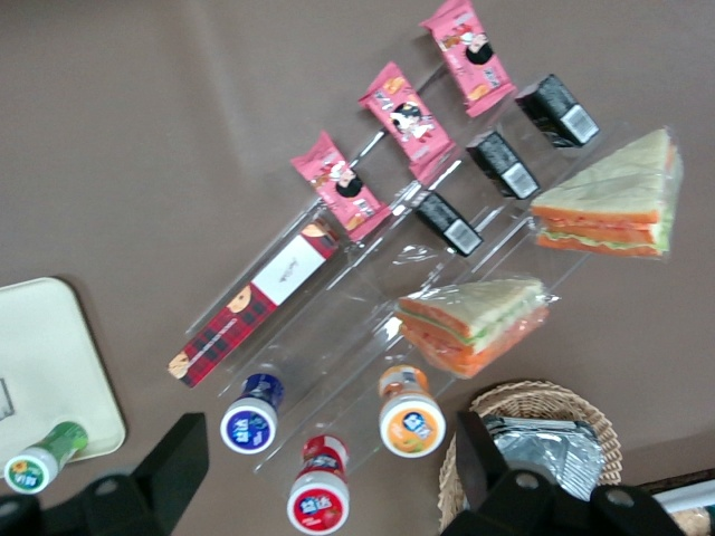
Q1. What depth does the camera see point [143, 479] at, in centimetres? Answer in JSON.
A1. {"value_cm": 10.5}

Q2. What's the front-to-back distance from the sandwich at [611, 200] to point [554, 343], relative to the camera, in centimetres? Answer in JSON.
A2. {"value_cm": 26.4}

